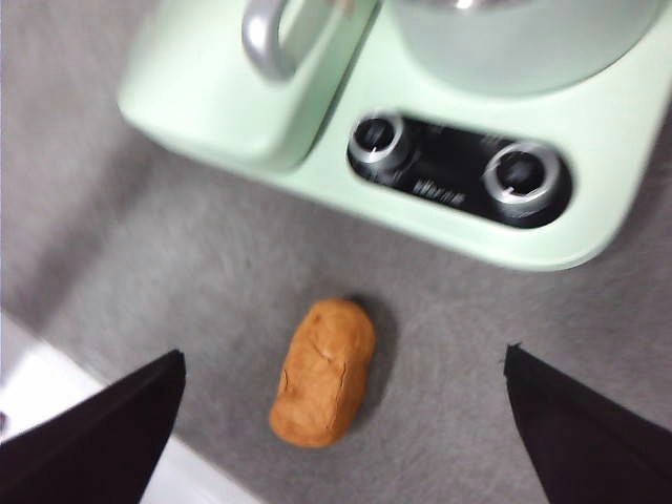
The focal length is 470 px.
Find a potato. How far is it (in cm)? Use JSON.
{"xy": [324, 371], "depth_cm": 28.3}
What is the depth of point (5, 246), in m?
0.51
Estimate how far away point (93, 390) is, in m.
0.41
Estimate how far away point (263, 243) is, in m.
0.38
